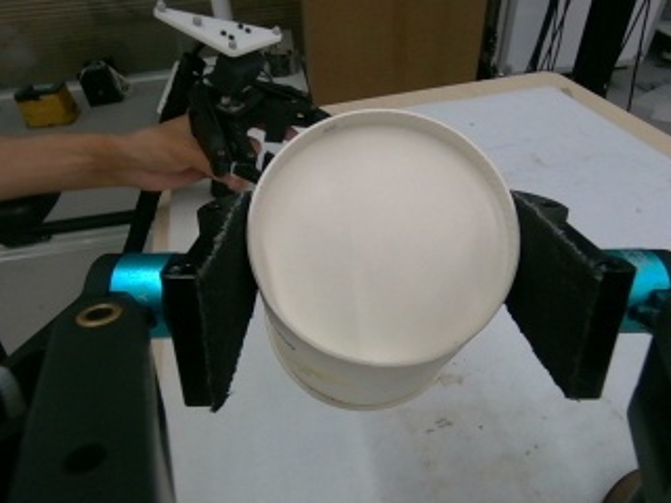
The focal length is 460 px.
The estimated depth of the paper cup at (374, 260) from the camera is 10 centimetres.
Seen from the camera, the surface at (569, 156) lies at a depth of 48 centimetres.
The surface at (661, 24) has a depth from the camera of 227 centimetres.
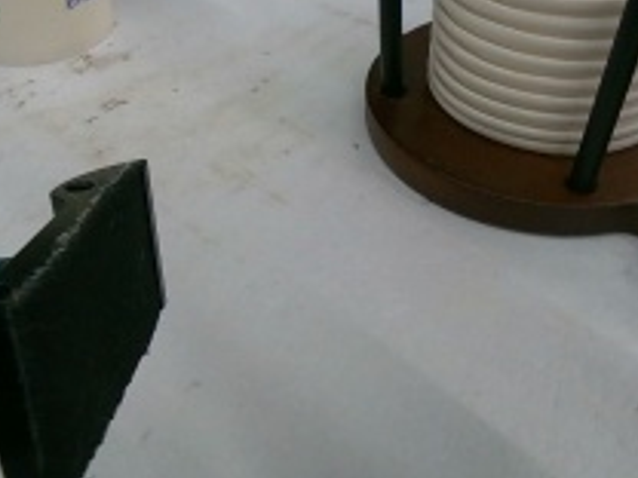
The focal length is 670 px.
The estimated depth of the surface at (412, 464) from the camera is 13 centimetres.
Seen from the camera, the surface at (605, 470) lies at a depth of 13 centimetres.
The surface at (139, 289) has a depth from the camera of 10 centimetres.
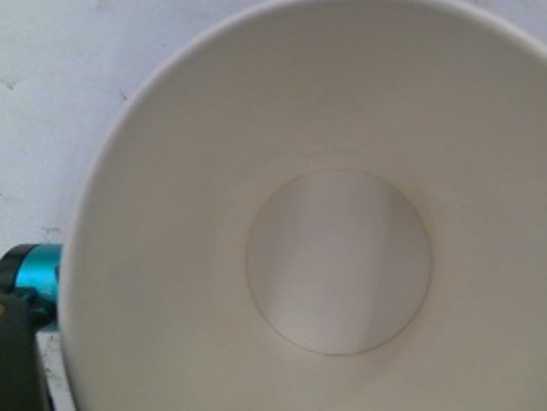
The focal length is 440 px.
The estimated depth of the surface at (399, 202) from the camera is 11 centimetres.
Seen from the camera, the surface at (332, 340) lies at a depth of 11 centimetres.
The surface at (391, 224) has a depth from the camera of 11 centimetres.
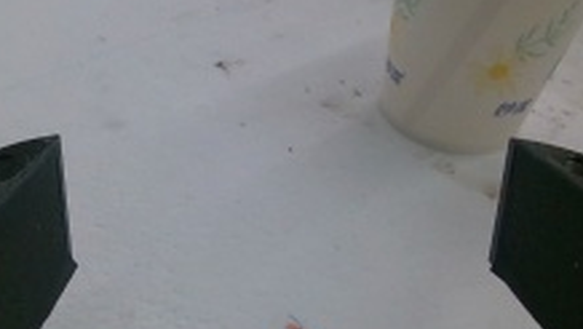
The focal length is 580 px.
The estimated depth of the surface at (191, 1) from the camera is 30 centimetres.
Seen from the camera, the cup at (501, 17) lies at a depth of 19 centimetres.
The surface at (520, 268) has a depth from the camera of 10 centimetres.
